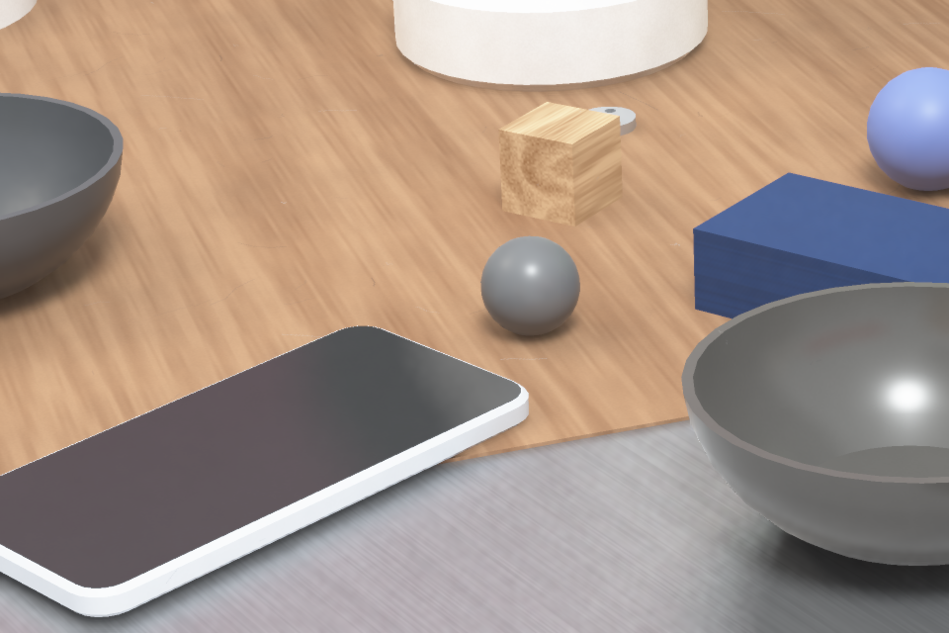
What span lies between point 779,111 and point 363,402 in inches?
10.70

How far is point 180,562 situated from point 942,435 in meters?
0.21

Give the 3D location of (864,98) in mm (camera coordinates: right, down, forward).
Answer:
(136, -76, 1117)

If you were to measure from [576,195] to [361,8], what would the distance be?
9.42 inches

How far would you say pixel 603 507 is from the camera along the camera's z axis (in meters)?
0.85

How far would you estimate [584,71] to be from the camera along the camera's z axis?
113.3 centimetres

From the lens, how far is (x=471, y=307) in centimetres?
97.1

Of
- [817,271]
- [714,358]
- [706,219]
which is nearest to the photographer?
[714,358]

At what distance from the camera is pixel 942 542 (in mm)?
782

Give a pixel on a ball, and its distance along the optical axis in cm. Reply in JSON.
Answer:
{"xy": [530, 286], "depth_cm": 93.2}

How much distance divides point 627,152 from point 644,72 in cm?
7.2

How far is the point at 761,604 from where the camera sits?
0.80 m

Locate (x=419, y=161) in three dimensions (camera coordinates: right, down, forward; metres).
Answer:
(-0.019, -0.052, 1.083)

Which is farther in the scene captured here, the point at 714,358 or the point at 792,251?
the point at 792,251

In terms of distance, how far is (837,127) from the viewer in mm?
1093

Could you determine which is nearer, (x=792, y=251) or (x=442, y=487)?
(x=442, y=487)

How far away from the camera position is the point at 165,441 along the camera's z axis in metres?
0.88

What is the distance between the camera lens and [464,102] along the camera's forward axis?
44.63 inches
